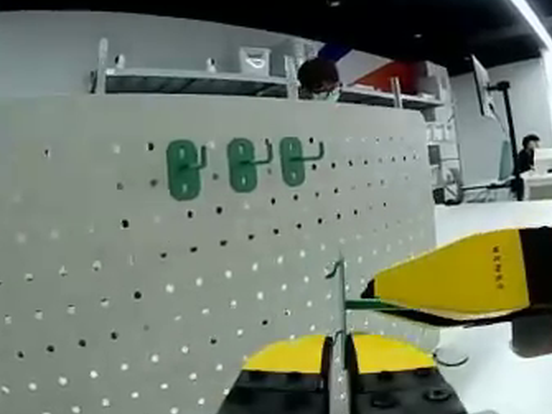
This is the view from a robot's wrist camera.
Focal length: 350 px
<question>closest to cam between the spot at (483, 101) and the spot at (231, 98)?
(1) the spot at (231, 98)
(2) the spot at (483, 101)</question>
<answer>1</answer>
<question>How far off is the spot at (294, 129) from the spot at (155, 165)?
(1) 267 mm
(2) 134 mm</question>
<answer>2</answer>
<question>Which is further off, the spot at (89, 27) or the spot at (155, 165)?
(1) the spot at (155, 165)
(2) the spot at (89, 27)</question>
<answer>2</answer>
